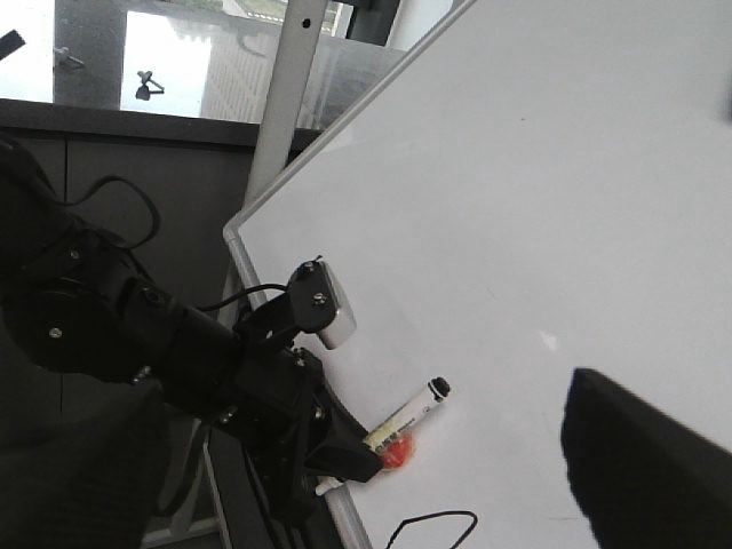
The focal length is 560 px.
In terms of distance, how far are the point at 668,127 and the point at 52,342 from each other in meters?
0.414

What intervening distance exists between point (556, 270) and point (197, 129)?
0.667m

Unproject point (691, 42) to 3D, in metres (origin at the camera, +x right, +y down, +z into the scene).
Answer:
(0.236, -0.162, 0.416)

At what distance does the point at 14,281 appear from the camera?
0.275 m

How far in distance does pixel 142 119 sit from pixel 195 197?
0.593 ft

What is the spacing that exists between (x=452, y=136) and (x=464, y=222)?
3.82 inches

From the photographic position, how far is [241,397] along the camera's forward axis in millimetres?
329

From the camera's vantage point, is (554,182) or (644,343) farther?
(554,182)

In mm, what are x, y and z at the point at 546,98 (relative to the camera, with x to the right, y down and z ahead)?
(148, -138, 475)

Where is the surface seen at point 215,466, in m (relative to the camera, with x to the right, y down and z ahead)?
(-0.236, 0.310, 0.858)

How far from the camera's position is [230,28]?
4.635ft

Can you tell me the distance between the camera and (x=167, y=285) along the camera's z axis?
3.588 feet

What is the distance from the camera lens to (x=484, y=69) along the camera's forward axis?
20.95 inches

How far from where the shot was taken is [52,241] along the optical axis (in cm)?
27.9

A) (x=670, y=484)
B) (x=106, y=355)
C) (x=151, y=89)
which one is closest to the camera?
(x=670, y=484)

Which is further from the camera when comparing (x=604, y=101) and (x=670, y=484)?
(x=604, y=101)

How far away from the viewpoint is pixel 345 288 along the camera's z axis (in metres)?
0.518

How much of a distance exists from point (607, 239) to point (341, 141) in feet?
1.053

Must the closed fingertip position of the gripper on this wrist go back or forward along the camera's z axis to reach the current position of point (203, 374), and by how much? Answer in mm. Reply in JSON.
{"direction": "forward", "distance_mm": 207}

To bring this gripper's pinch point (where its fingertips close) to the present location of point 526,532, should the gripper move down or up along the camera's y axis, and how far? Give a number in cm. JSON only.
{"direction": "down", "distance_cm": 13.2}

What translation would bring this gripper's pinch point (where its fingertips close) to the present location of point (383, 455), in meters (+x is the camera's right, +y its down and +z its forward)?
(0.009, 0.108, 0.289)

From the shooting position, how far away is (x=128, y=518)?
82 millimetres

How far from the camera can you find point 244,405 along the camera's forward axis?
1.087 ft

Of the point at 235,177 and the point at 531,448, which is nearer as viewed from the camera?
the point at 531,448

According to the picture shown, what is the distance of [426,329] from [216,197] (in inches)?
26.19

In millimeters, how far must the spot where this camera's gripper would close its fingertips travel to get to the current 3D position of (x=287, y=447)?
232

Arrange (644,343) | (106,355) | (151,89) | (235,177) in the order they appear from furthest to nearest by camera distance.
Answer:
1. (235,177)
2. (151,89)
3. (644,343)
4. (106,355)
